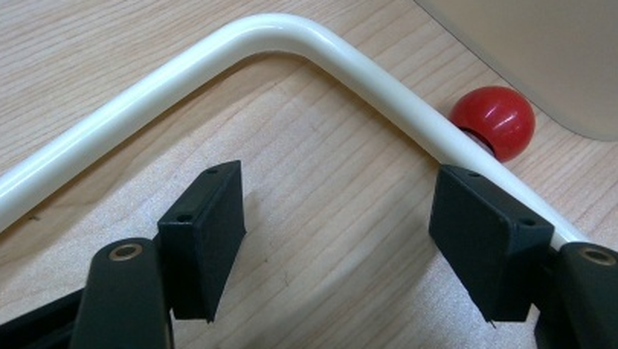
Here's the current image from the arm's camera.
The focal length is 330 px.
Given the point at x=295, y=140 and the point at x=293, y=328, return the one farther from the camera. Answer: point at x=295, y=140
What's the as-the-crow-flies distance from the point at x=525, y=108 to the point at x=115, y=41, in meters? Leave out the unit. Answer: 0.147
how far is it the point at x=293, y=328 to the point at x=295, y=140
Answer in meters. Leave out the unit. Answer: 0.060
What distance is the point at x=115, y=41 from the camera at, in meters? Leave out the unit. Answer: 0.128
From where the camera stands, is the point at x=128, y=22 or the point at x=524, y=265 closer? Answer: point at x=524, y=265
Please give distance of the point at x=128, y=22 from the point at x=504, y=67. Answer in meters. Leave out the unit. Answer: 0.148
What depth would a depth sensor at the camera report for the point at x=525, y=108, in meters? Leave out the unit. Answer: 0.100
The point at x=504, y=67 — depth, in meters? Leave out the unit. Answer: 0.126
